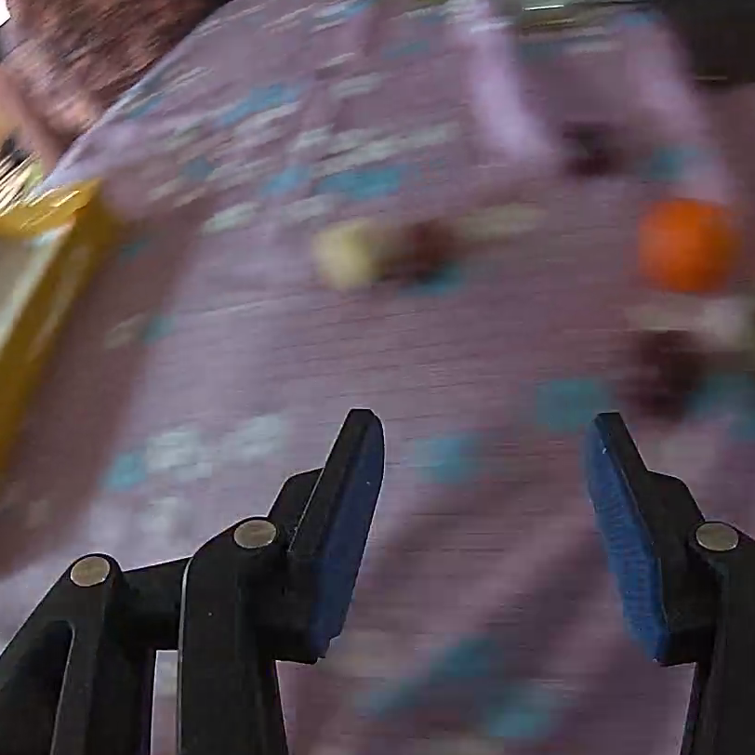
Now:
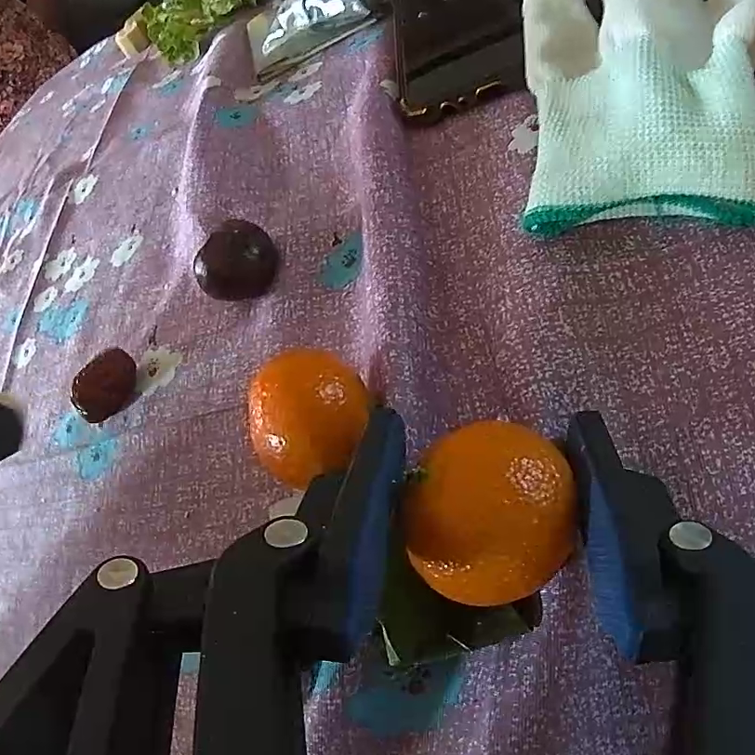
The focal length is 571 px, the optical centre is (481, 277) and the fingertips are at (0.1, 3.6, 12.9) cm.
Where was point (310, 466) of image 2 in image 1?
[707, 277]
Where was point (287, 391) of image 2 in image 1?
[692, 227]
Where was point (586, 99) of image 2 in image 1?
out of view
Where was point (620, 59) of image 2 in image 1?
out of view
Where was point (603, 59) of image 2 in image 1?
out of view
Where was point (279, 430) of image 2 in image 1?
[689, 247]
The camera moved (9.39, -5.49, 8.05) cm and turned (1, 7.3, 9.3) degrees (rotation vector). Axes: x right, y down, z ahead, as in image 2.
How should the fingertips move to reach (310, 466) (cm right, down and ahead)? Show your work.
In image 1: (707, 277)
Lens distortion: too large to triangulate
Estimated depth ≈ 12.2 cm
Right of the camera ≈ -3.9 cm
Down from the camera ≈ 4.3 cm
Offset = (right, down, depth) - fingertips = (-3.9, 4.3, 12.2) - (0.1, 3.6, 12.9) = (-4.0, 0.7, -0.7) cm
Is that point where the fingertips would close? maybe
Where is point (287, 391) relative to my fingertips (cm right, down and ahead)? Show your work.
In image 1: (692, 227)
Lens distortion: too large to triangulate
Estimated depth ≈ 12.5 cm
Right of the camera ≈ -4.5 cm
Down from the camera ≈ 2.6 cm
Offset = (right, down, depth) - fingertips = (-4.5, 2.6, 12.5) - (0.1, 3.6, 12.9) = (-4.6, -1.0, -0.4) cm
Is that point where the fingertips would close? maybe
